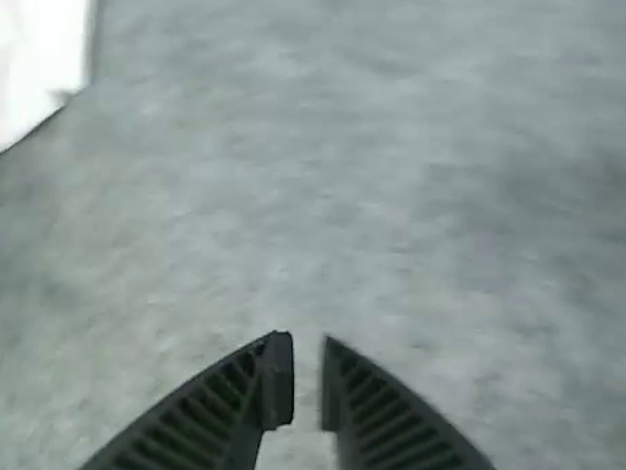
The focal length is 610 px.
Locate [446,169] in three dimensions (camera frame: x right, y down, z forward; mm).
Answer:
(48, -23, 221)

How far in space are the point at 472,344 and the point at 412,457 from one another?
15.3 cm

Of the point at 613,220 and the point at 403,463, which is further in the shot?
the point at 613,220

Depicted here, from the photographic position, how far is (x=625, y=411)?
0.247 meters

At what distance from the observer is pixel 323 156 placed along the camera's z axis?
0.220 meters

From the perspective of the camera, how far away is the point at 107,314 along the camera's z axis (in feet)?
0.763

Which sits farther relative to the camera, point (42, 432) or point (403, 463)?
point (42, 432)

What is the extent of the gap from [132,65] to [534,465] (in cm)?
22.0

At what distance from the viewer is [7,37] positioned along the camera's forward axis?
209mm

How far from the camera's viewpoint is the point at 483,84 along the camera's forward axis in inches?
8.44

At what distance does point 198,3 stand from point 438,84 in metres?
0.086

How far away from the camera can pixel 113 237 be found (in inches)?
8.86

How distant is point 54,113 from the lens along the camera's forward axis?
215 mm

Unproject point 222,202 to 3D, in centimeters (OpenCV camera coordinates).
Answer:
(-3.3, -1.2, 22.3)

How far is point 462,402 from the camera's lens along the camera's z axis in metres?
0.245

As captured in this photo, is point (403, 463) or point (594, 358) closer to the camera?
point (403, 463)

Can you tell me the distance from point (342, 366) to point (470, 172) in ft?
0.405

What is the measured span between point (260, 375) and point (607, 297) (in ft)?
0.556

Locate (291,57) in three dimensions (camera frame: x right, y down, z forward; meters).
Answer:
(-0.007, -0.060, 0.211)

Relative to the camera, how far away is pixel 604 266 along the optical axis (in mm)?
232

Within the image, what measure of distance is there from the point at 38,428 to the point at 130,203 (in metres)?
0.100
